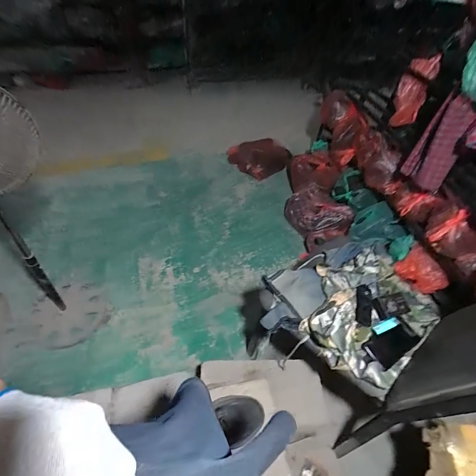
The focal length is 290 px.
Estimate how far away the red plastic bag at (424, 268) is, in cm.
125.8
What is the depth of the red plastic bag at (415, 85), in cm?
124.4
